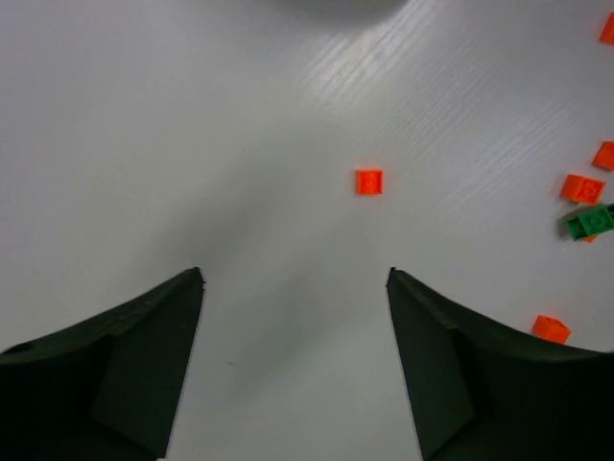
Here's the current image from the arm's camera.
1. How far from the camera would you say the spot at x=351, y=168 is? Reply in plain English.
Looks like 9.8 inches.
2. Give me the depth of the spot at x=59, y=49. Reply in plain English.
Its depth is about 9.0 inches.
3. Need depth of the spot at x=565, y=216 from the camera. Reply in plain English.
10.1 inches or so.
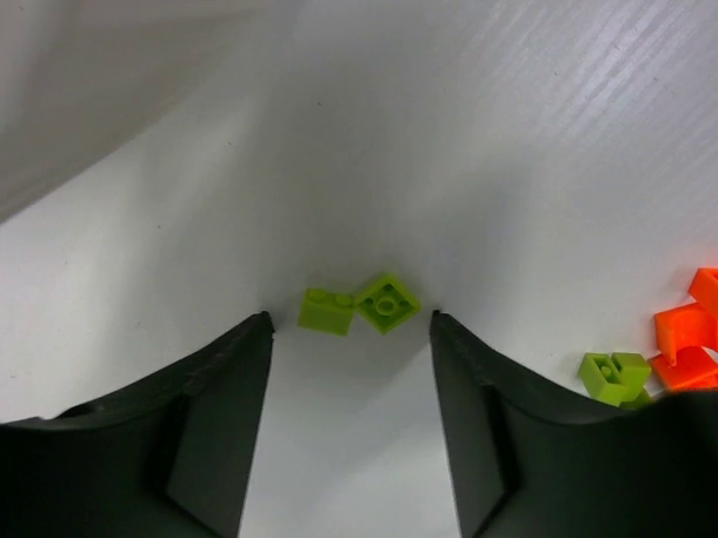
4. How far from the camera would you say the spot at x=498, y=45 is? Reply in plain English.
Looks like 4.2 inches.
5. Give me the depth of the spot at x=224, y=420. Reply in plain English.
Its depth is about 4.1 inches.
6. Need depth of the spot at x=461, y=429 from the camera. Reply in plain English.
4.0 inches or so.
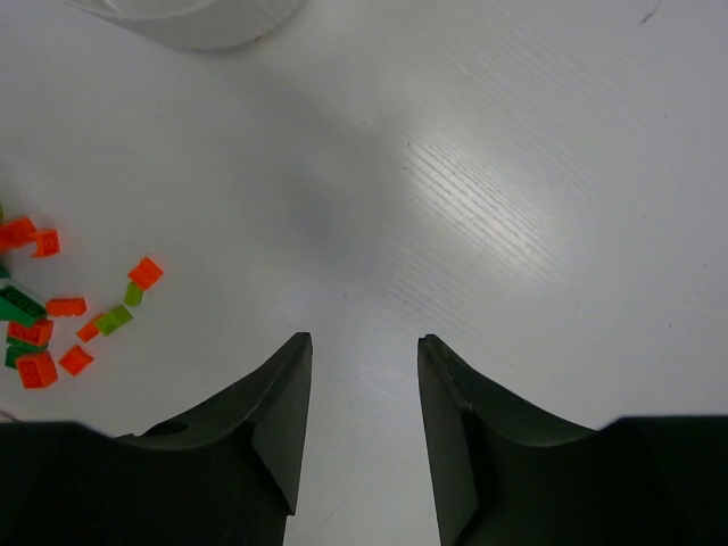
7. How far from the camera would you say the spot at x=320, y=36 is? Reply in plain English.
Looks like 10.2 inches.
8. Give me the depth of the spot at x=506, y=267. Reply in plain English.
Its depth is about 11.7 inches.
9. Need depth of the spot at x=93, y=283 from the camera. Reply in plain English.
12.1 inches or so.
